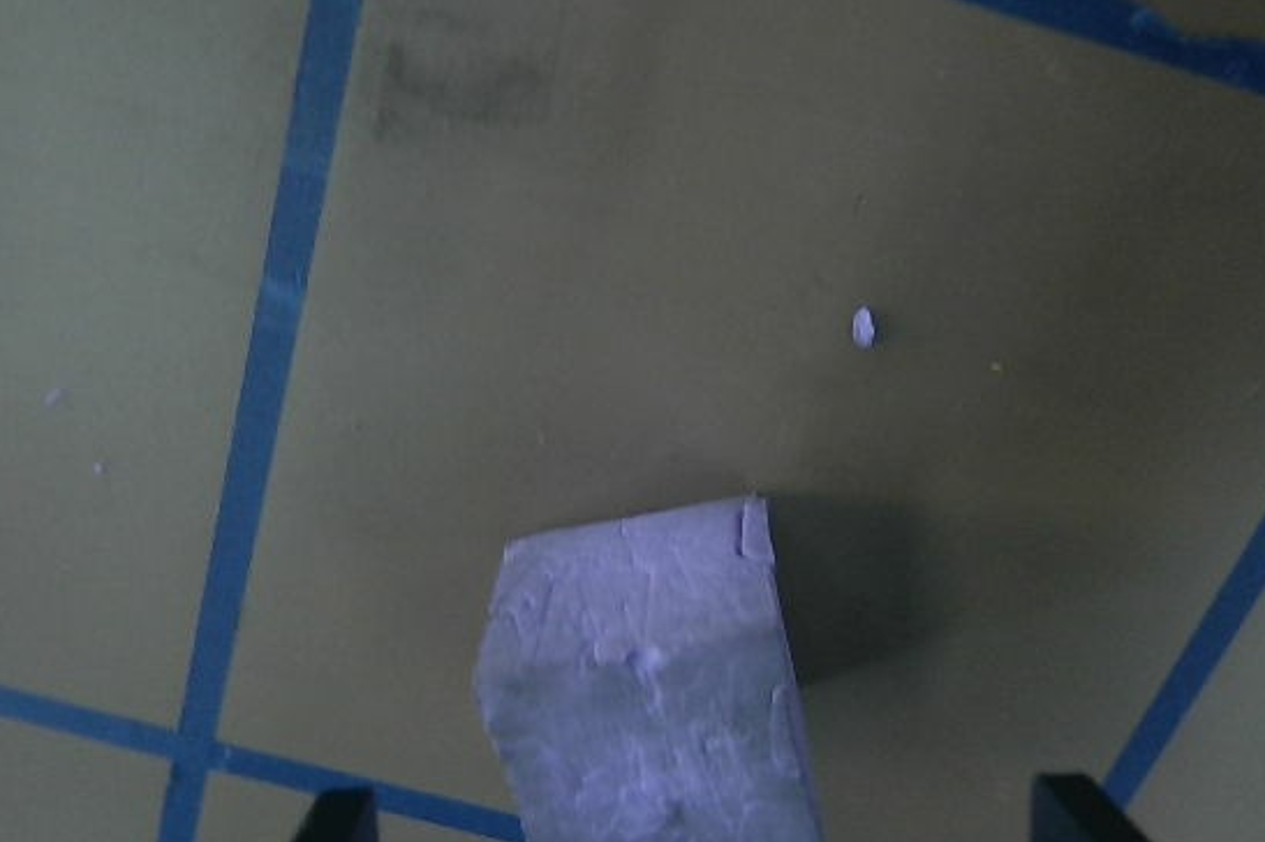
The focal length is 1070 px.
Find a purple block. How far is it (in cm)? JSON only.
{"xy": [657, 697], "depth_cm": 22.1}
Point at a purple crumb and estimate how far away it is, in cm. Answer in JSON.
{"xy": [863, 327], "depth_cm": 24.4}
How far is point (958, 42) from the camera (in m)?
0.221
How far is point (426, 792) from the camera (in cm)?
29.8
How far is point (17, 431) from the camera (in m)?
0.261
